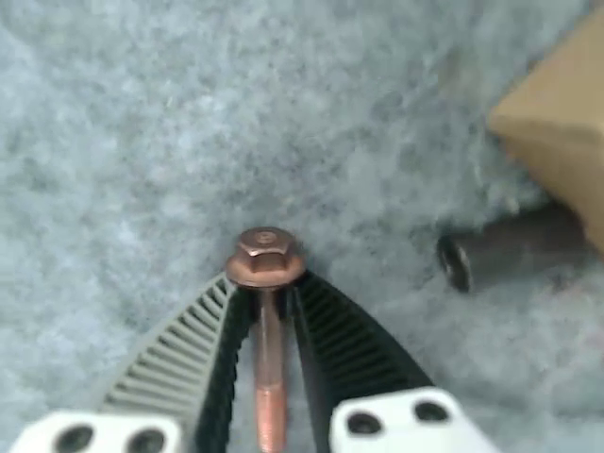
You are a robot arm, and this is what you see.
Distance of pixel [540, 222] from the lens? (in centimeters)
It's about 10.9 cm away.
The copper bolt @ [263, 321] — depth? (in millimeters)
Depth: 117 mm.
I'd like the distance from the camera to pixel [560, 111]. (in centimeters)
The depth is 8.4 cm.
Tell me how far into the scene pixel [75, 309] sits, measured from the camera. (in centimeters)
The depth is 12.0 cm.
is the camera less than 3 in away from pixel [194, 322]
no
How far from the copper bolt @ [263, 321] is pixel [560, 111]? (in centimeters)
Estimated: 8.5 cm.
